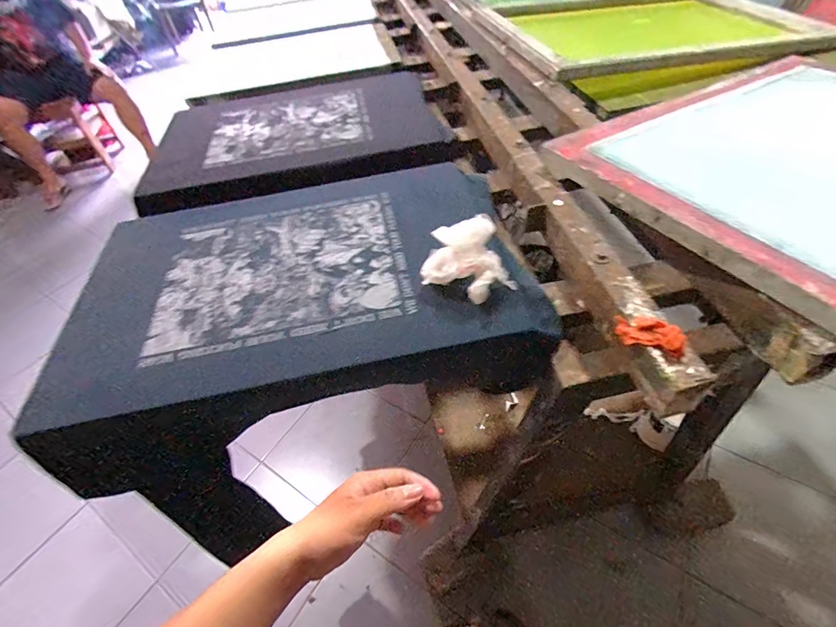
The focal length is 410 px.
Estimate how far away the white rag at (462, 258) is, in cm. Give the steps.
Endpoints: (421, 282), (499, 256)
True size ≈ 10.1 cm
Size in pixels = √((499 − 421)² + (282 − 256)²) = 82 px
Depth = focal length × true size ÷ size in pixels = 410 × 10.1 ÷ 82 = 50.5 cm
